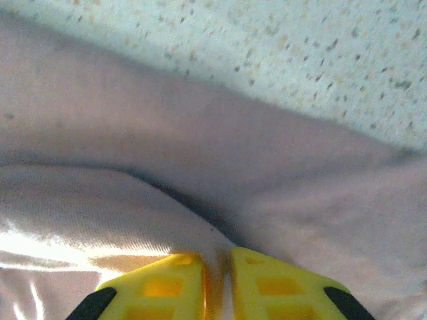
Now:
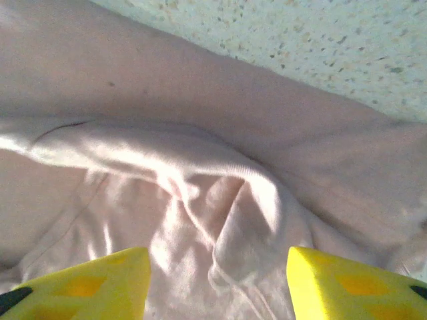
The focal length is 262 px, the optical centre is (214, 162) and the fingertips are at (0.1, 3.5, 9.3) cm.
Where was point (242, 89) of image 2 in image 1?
[192, 116]
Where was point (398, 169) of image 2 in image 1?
[401, 216]
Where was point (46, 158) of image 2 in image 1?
out of view
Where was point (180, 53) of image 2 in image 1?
[100, 71]
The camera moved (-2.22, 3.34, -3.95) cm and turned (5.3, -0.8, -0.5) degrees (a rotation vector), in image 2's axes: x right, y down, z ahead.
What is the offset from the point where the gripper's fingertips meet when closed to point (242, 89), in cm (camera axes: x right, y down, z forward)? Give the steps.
Same point in image 1: (192, 116)
Lens distortion: small
With the camera's turn undone = (192, 116) rotated by (-5.3, 0.8, 0.5) degrees = (196, 141)
Shift in y = 141 − 89 = 52 px
Pixels from centre = 141 − 162 = -21 px
Depth = (focal length × move down − pixels from centre × move ahead) ÷ shift = (262 × 3.34 − (-21) × (-3.95)) ÷ 52 = (875.08 − 82.95) ÷ 52 = 792.13 ÷ 52 = 15.2 cm
Right of the camera = (x − centre x) × depth ÷ focal length = (242 − 214) × 15.2 ÷ 262 = 1.6 cm
Down from the camera = (y − centre y) × depth ÷ focal length = (89 − 162) × 15.2 ÷ 262 = -4.2 cm
Offset = (right, down, depth) − fingertips = (1.6, -4.2, 15.2) − (0.1, 3.5, 9.3) = (1.5, -7.7, 5.9) cm
Between the fingers? no
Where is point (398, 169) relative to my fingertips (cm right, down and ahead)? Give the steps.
Same point in image 1: (401, 216)
Lens distortion: small
With the camera's turn undone = (401, 216) rotated by (-5.3, 0.8, 0.5) degrees = (411, 244)
Shift in y = 244 − 169 = 75 px
Pixels from centre = 244 − 162 = 82 px
Depth = (focal length × move down − pixels from centre × move ahead) ÷ shift = (262 × 3.34 − 82 × (-3.95)) ÷ 75 = (875.08 − (-323.9)) ÷ 75 = 1198.98 ÷ 75 = 16.0 cm
Right of the camera ≈ 11.4 cm
Down from the camera ≈ 0.4 cm
Offset = (right, down, depth) − fingertips = (11.4, 0.4, 16.0) − (0.1, 3.5, 9.3) = (11.3, -3.1, 6.7) cm
Between the fingers? no
